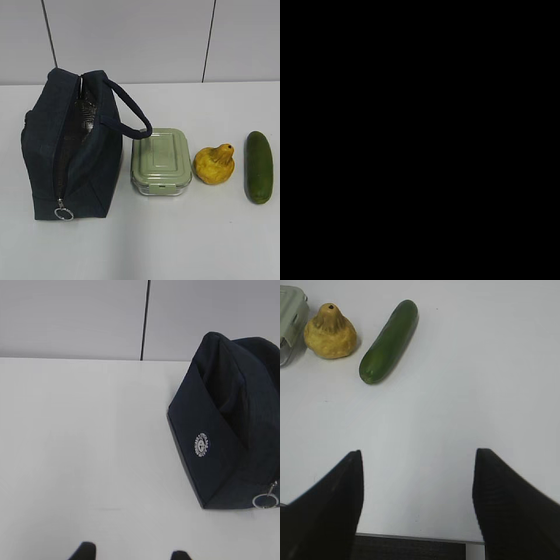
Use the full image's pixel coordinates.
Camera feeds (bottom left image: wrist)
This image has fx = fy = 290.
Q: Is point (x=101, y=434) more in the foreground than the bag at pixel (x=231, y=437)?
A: No
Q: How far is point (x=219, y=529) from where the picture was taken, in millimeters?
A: Estimated at 370 millimeters.
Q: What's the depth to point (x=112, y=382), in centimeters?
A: I'd estimate 56.7 centimeters.
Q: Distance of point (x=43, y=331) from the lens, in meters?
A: Its depth is about 0.592 meters.
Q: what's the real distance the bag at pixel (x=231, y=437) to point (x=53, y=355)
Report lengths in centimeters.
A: roughly 44.6 centimeters
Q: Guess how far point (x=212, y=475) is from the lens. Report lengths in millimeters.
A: It's roughly 373 millimeters from the lens.
